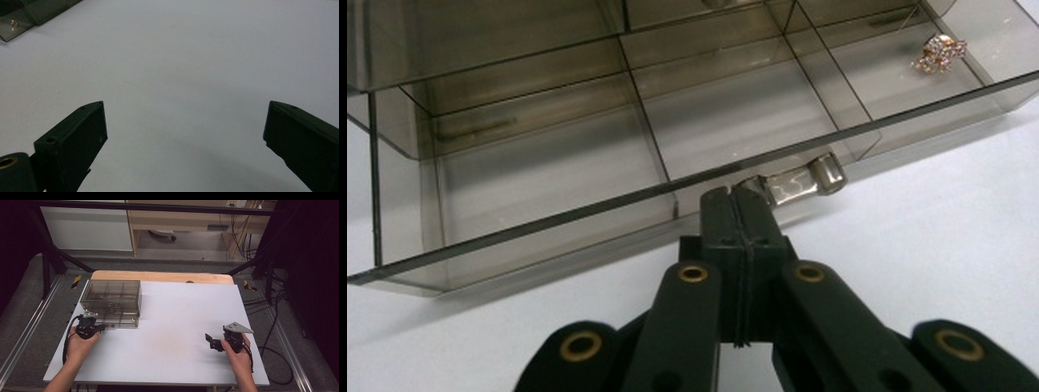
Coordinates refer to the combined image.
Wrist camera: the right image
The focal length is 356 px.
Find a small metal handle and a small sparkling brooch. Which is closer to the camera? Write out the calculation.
Small metal handle: pixel (799, 180), depth ~ 10.0 cm
Small sparkling brooch: pixel (940, 52), depth ~ 15.3 cm
Compare the depths: 10.0 < 15.3
Closer: small metal handle
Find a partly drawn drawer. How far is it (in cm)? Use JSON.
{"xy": [674, 123], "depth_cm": 13.8}
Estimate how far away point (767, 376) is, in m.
0.106
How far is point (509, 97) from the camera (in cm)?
13.4
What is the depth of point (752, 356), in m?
0.106
